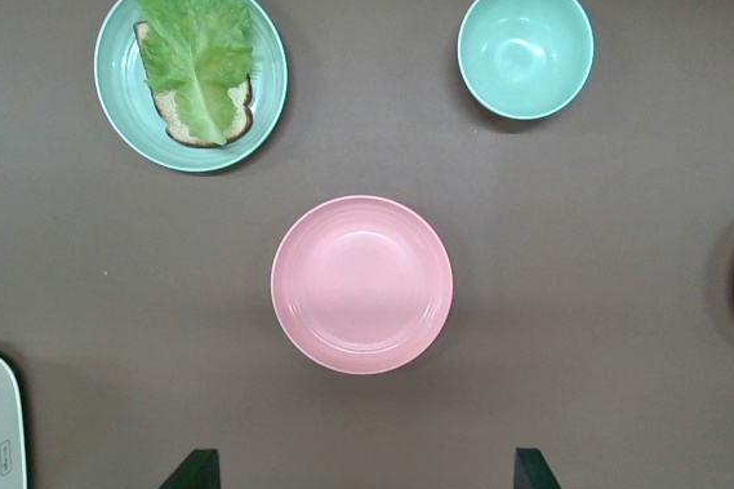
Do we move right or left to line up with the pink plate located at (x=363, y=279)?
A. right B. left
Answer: B
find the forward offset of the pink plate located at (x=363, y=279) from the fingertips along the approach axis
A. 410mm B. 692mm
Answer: A
